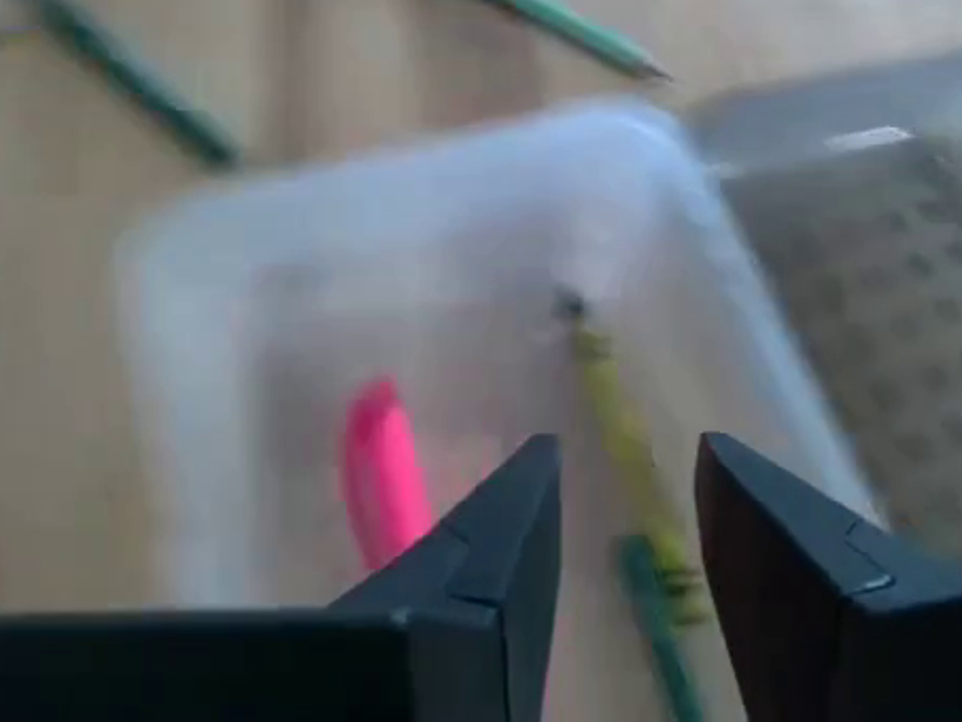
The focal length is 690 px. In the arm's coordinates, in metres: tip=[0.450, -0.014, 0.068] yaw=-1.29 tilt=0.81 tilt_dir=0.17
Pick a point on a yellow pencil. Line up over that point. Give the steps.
Yellow pencil: pixel (619, 451)
Going straight down, the gripper lands at: (572, 537)
Gap right in the picture ≈ 0.013 m
Gap up in the picture ≈ 0.022 m
Picture right, in the arm's axes = (cos(yaw), sin(yaw)) = (cos(-1.29), sin(-1.29)) = (0.277, -0.961)
Picture up, in the arm's axes = (-sin(yaw), cos(yaw)) = (0.961, 0.277)
Move = gap right * picture right + gap up * picture up = 0.013 * (0.277, -0.961) + 0.022 * (0.961, 0.277) = (0.025, -0.006) m
New position = tip + move = (0.450, -0.014) + (0.025, -0.006) = (0.475, -0.020) m
Distance to move = sqrt(0.025^2 + (-0.006)^2) = 0.026 m
Already lined up (within 0.02 m)? 0.026 >= 0.02, so no
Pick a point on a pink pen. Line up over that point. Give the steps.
Pink pen: pixel (376, 497)
Going straight down, the gripper lands at: (572, 537)
Gap right in the picture ≈ -0.047 m
Gap up in the picture ≈ 0.005 m
Picture right, in the arm's axes = (cos(yaw), sin(yaw)) = (cos(-1.29), sin(-1.29)) = (0.277, -0.961)
Picture up, in the arm's axes = (-sin(yaw), cos(yaw)) = (0.961, 0.277)
Move = gap right * picture right + gap up * picture up = -0.047 * (0.277, -0.961) + 0.005 * (0.961, 0.277) = (-0.008, 0.047) m
New position = tip + move = (0.450, -0.014) + (-0.008, 0.047) = (0.442, 0.033) m
Distance to move = sqrt((-0.008)^2 + 0.047^2) = 0.048 m
Already lined up (within 0.02 m)? 0.048 >= 0.02, so no
